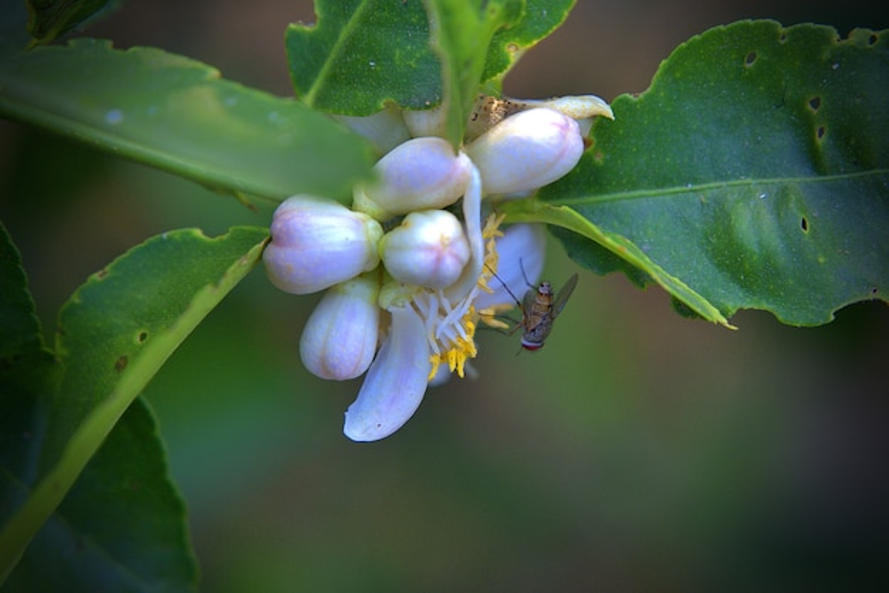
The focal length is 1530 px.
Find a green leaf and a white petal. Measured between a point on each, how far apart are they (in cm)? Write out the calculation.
Green leaf: at (615, 248), depth ≈ 12.9 cm
White petal: at (392, 380), depth ≈ 13.9 cm
Difference in the image plane ≈ 2.2 cm
Depth difference = 13.9 - 12.9 = 1.0 cm
Total distance = sqrt(difference in the image plane^2 + depth difference^2) = sqrt(2.2^2 + 1.0^2) = 2.4 cm
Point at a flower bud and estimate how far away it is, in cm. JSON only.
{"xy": [415, 179], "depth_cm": 13.0}
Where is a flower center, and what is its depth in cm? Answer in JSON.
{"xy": [457, 312], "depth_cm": 13.8}
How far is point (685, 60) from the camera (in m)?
0.15
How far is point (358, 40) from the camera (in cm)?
14.0
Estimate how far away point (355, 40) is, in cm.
14.0
